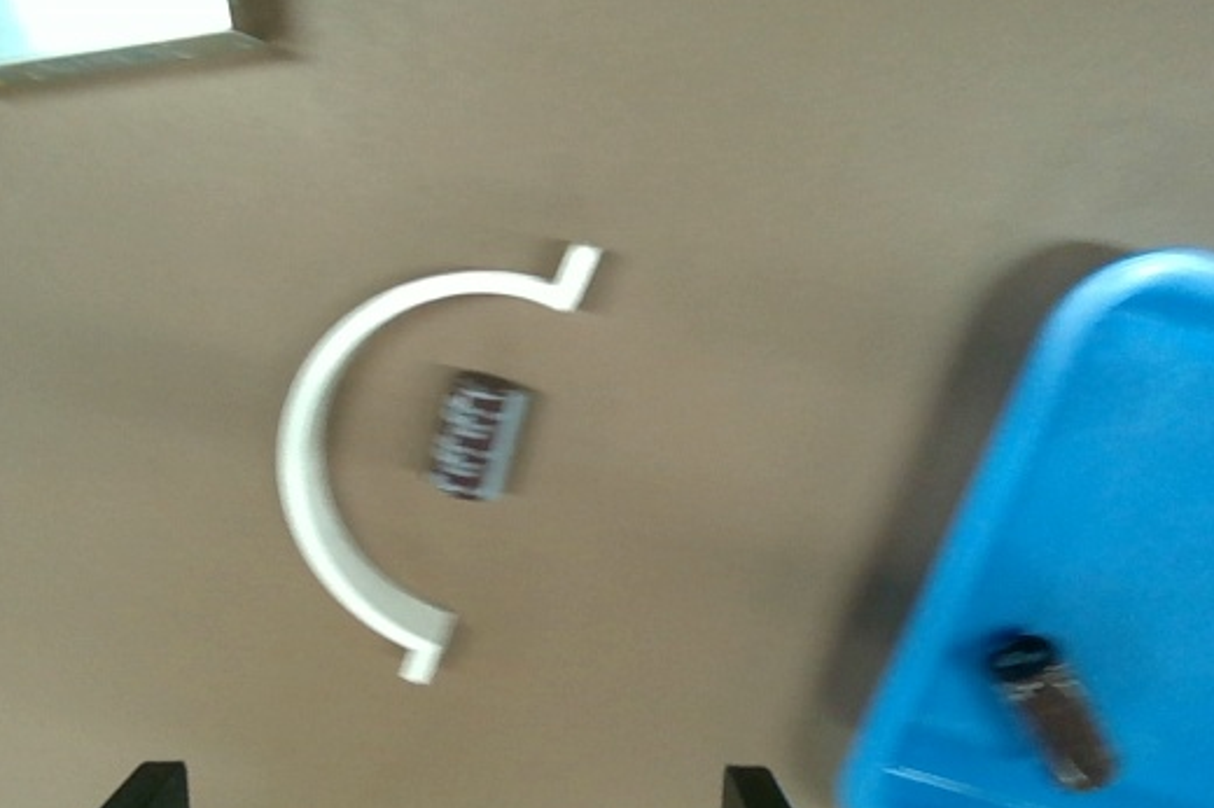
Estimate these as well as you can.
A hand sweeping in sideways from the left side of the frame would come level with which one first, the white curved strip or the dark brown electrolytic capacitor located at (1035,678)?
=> The white curved strip.
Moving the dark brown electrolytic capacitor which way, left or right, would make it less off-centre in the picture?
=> Left.
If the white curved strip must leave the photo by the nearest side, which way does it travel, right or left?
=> Left.
